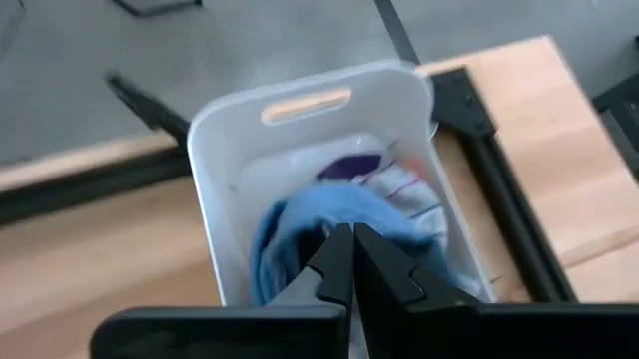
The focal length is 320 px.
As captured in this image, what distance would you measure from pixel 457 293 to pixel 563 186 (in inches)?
10.36

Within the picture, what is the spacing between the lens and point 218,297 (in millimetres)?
225

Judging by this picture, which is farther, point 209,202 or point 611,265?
point 611,265

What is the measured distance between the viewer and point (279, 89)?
183mm

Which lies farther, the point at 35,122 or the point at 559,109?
the point at 35,122

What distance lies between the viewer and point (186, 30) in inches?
49.85

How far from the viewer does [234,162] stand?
8.87 inches

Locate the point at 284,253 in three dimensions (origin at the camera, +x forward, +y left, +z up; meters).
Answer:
(0.148, 0.019, -0.033)

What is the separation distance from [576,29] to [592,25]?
8.6 cm

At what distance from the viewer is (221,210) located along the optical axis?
19.3 centimetres

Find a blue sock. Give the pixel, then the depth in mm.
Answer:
(285, 234), 148 mm

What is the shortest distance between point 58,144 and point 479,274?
1359 millimetres

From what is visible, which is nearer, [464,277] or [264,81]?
[464,277]

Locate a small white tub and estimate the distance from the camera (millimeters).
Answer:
(301, 104), 205 millimeters

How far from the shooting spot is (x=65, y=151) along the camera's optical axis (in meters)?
1.081

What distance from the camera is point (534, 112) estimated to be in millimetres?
280

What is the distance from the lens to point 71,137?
110.1 centimetres

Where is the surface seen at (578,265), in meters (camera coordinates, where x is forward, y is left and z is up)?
(0.243, -0.192, -0.064)

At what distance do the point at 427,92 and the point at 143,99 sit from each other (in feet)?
0.597

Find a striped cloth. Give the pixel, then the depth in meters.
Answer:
(404,194), 0.194 meters
